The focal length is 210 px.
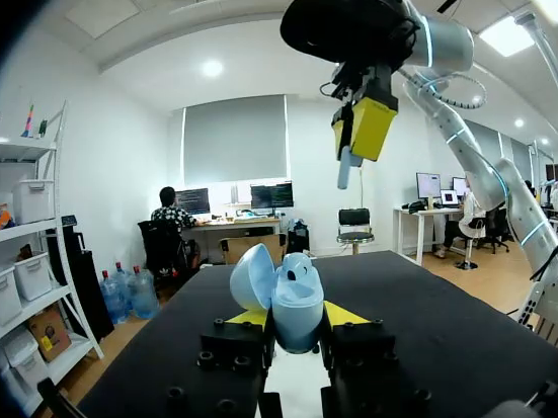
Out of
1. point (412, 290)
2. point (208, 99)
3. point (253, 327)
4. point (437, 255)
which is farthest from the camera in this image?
point (208, 99)

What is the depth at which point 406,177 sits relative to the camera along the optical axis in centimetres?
265.7

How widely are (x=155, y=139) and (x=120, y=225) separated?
4.510ft

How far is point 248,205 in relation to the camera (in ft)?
9.292

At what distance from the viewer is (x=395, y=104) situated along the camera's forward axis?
0.115 m

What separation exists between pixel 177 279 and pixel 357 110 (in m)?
2.171

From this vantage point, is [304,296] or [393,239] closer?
[304,296]

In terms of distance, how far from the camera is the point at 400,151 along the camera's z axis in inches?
104.40

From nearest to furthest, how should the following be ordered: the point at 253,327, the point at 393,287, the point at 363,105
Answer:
the point at 253,327
the point at 363,105
the point at 393,287

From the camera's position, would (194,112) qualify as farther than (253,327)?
Yes

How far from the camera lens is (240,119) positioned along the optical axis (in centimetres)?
286.9

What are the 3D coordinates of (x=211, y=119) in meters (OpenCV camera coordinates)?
(-1.026, -1.333, 2.885)

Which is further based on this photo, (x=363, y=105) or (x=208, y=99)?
(x=208, y=99)

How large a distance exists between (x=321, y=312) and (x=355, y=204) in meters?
2.925

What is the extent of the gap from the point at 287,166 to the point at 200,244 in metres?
1.587

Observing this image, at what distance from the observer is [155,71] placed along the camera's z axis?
1.747 m

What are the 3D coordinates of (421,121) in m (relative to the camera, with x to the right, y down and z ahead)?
(2.214, -1.438, 2.626)

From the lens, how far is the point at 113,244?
5.718ft

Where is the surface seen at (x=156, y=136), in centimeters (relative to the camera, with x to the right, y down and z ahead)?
(-180.1, -108.1, 262.5)

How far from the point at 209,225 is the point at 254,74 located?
1885 mm

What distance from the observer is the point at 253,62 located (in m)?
1.986

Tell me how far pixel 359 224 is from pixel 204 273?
1696 mm

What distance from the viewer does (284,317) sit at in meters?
0.091
